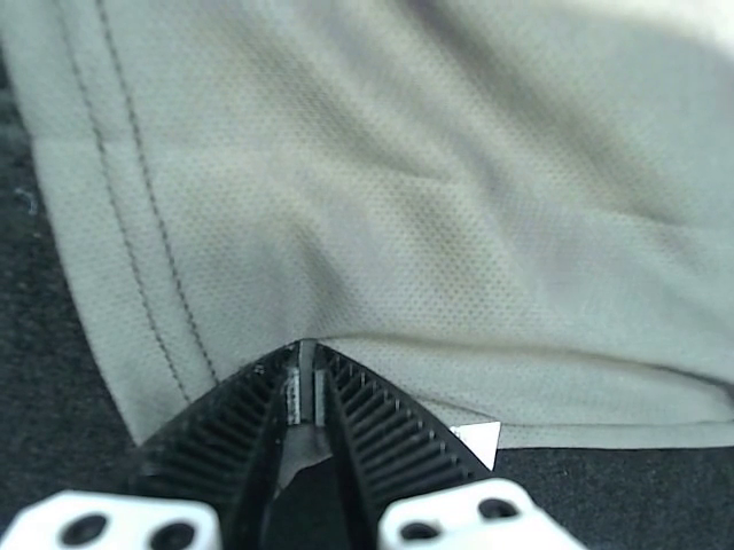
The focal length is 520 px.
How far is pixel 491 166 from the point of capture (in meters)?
0.148

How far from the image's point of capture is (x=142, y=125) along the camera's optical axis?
124mm

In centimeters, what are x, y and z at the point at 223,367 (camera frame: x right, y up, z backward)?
(-3.6, -2.7, -14.1)

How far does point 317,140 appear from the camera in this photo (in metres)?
0.136

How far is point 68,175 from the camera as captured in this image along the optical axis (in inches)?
4.88

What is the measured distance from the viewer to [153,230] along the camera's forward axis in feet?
0.418

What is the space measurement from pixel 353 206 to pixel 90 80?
0.069 meters

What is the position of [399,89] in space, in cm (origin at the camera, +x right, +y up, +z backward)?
(1.0, 3.9, -11.5)

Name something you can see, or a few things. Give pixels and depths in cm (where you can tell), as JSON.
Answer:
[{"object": "small white tag", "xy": [476, 435]}, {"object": "stitched hem", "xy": [173, 298], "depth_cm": 13.2}]

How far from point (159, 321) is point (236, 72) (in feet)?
0.213

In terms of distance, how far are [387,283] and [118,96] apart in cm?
8.1

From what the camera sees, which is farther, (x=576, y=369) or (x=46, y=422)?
(x=576, y=369)

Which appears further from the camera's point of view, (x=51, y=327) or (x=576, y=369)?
(x=576, y=369)

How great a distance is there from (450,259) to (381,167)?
0.032m

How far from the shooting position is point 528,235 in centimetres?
15.4

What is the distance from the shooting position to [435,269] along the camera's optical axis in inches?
5.81

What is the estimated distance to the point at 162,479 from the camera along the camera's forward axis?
3.69 inches
